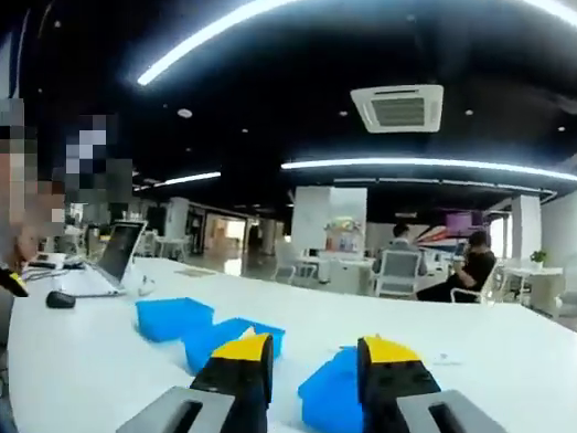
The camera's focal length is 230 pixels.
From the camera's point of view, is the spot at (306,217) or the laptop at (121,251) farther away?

spot at (306,217)

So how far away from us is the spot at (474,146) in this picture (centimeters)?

226.2

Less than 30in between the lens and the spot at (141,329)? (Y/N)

Y

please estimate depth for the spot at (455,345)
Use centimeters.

38.2

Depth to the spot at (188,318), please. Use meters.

0.428

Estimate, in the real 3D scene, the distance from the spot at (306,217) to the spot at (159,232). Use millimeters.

3206

